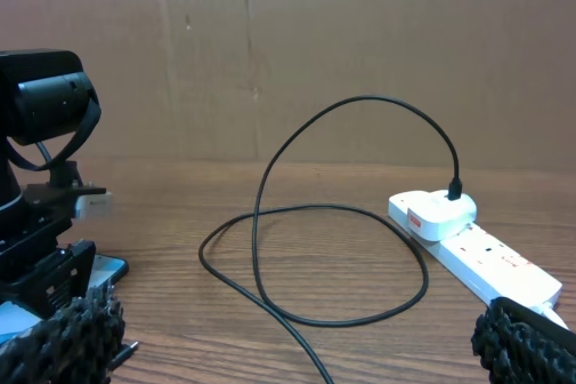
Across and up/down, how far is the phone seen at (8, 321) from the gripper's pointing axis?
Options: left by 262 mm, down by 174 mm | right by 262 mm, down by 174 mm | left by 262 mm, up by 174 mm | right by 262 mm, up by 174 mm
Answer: left by 262 mm, down by 174 mm
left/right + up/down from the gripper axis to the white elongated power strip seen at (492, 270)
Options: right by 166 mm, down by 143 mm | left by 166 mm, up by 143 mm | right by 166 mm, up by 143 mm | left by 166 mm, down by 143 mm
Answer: right by 166 mm, down by 143 mm
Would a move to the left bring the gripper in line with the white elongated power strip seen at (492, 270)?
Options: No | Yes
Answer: No
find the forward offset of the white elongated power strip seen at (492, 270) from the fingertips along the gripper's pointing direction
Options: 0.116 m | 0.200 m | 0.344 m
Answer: 0.200 m
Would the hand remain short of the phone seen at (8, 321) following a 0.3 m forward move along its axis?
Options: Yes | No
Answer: No
